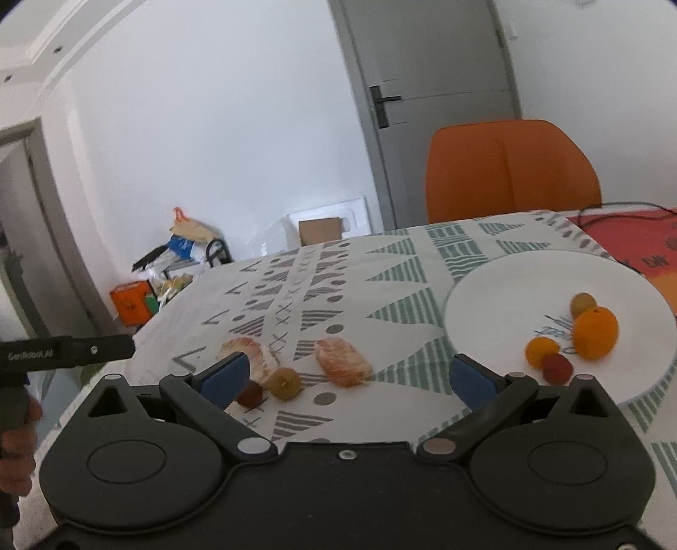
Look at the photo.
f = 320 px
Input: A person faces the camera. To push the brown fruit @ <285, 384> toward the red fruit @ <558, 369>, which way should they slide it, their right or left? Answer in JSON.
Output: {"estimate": "left"}
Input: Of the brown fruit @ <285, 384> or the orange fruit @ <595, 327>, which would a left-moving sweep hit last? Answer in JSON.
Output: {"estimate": "the brown fruit"}
